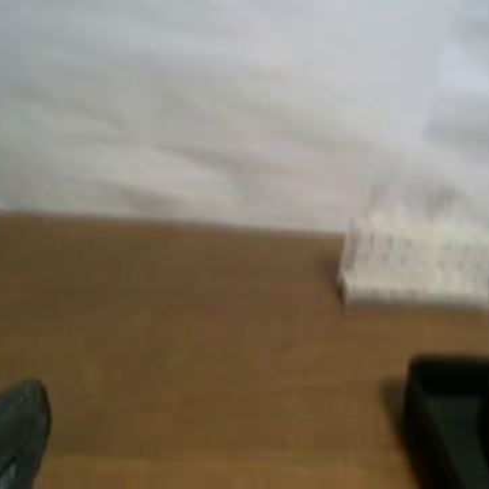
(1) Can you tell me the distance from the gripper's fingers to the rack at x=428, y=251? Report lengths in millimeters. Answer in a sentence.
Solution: It's 422 mm.
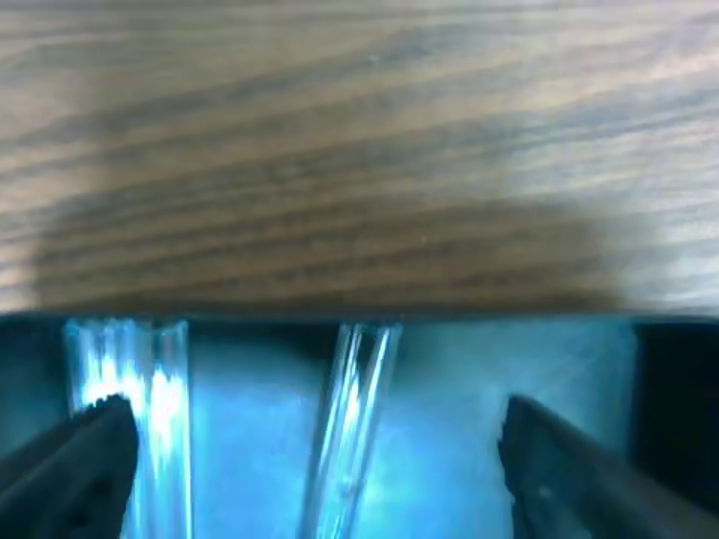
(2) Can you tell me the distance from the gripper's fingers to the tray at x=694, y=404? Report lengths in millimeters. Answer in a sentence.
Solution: It's 101 mm.
